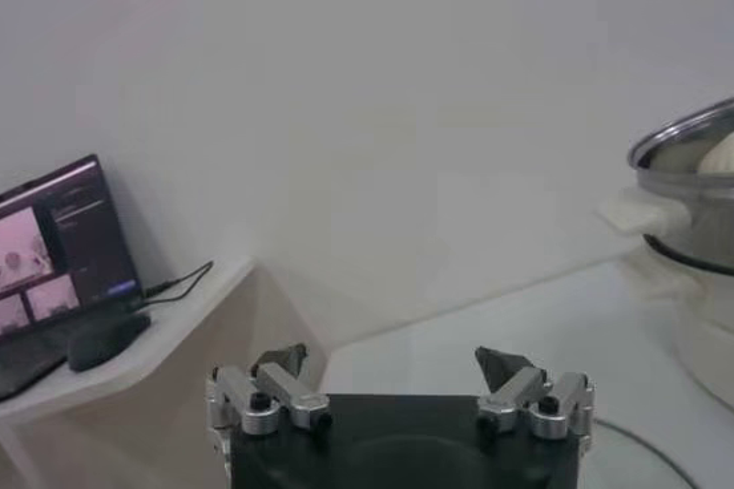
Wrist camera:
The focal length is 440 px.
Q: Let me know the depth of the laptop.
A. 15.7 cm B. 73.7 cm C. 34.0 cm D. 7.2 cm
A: B
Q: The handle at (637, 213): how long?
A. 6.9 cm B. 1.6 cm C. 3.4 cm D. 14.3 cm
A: A
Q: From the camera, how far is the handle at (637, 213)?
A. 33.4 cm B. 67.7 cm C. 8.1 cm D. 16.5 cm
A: A
